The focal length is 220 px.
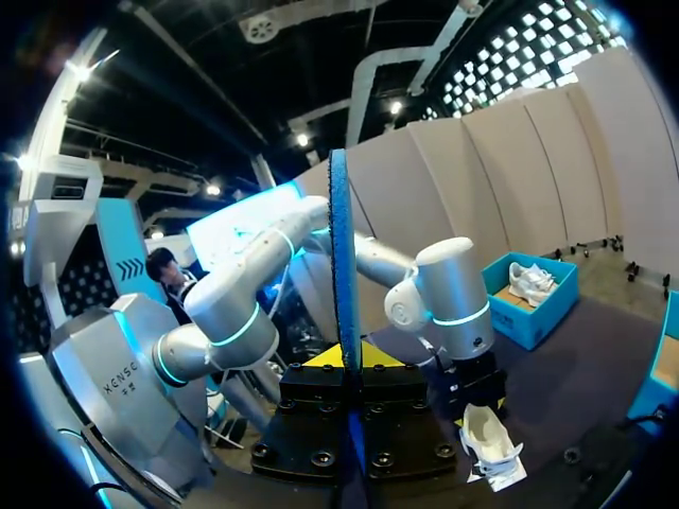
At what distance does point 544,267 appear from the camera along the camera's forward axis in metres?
0.61

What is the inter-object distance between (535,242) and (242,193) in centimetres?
654.2

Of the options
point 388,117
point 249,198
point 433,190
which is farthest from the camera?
point 388,117

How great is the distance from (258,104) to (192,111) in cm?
142.8

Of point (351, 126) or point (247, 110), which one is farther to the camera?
point (351, 126)

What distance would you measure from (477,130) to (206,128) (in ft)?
16.14

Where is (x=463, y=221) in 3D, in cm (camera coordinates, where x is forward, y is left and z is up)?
(188.4, -100.5, 37.0)

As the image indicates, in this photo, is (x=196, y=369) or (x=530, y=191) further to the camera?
(x=530, y=191)

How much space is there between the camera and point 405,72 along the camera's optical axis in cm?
377.7

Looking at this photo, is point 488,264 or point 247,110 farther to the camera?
point 247,110

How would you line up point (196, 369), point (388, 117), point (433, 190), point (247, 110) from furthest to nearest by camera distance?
point (388, 117), point (247, 110), point (433, 190), point (196, 369)

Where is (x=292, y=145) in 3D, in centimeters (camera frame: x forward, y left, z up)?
(517.8, 165.1, 303.8)

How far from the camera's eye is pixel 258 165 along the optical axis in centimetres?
505.8

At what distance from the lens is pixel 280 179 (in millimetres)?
5765

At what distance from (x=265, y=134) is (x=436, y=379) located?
578.6 centimetres

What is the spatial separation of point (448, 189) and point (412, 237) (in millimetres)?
558

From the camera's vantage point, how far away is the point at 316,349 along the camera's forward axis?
2.36 meters

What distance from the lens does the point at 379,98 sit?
4.61 m

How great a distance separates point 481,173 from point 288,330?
104.97 inches

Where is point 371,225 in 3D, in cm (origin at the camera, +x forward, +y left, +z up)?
(198.9, -15.2, 32.0)

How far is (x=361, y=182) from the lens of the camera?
190.7 centimetres

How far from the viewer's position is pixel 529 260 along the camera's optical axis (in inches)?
27.10

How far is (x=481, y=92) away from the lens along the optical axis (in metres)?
3.10
